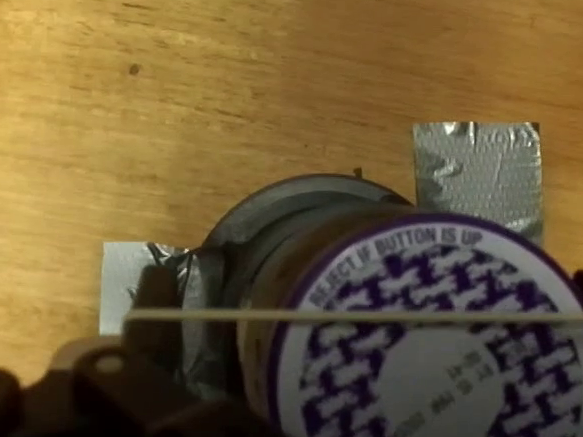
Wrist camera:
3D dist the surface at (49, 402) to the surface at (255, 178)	17 cm
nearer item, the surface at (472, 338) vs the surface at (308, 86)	the surface at (472, 338)
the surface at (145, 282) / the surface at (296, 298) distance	3 cm
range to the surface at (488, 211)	28 cm
